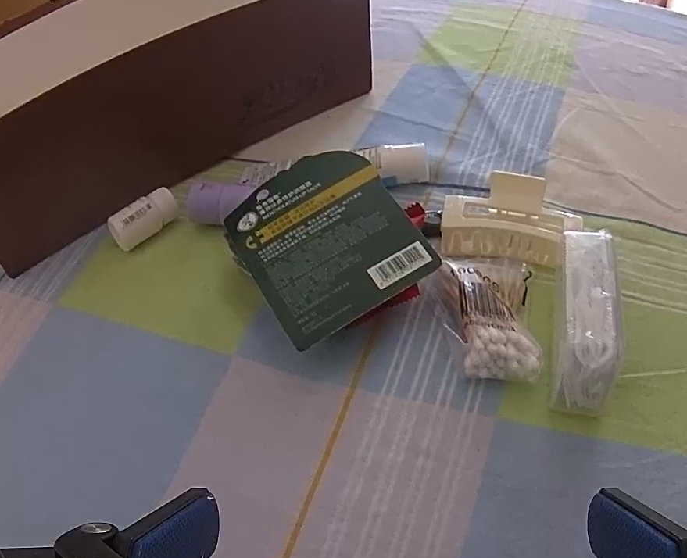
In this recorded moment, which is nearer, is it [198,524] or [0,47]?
[198,524]

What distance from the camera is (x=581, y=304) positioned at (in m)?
0.257

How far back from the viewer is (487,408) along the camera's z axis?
0.935ft

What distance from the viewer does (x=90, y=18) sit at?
0.527 m

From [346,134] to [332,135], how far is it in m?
0.011

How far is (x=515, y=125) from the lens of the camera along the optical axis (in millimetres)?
454

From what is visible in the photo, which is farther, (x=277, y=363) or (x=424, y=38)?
(x=424, y=38)

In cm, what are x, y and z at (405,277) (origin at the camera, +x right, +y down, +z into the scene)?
(3.2, -0.1, 30.4)

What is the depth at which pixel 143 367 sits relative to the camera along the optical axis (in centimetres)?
32.5

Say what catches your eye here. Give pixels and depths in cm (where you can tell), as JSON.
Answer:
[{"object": "empty brown box", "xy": [165, 123], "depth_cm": 40.5}, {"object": "white pill bottle", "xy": [141, 217], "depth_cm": 38.6}, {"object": "clear packet", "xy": [592, 320]}, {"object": "cream hair clip", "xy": [508, 223], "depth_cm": 33.8}, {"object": "green card packet", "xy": [328, 256], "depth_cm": 31.5}, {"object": "lilac tube", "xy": [212, 201], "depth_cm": 38.3}]

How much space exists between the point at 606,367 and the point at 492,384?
6.7 centimetres

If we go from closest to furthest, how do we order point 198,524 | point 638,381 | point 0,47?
point 198,524 < point 638,381 < point 0,47

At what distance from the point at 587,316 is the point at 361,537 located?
145mm

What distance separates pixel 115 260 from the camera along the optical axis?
0.392 metres

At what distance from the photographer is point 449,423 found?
0.924ft

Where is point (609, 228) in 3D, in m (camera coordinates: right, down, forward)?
(0.178, -0.038, 0.366)

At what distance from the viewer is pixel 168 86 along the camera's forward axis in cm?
38.8

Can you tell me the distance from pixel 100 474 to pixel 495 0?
65.1 centimetres
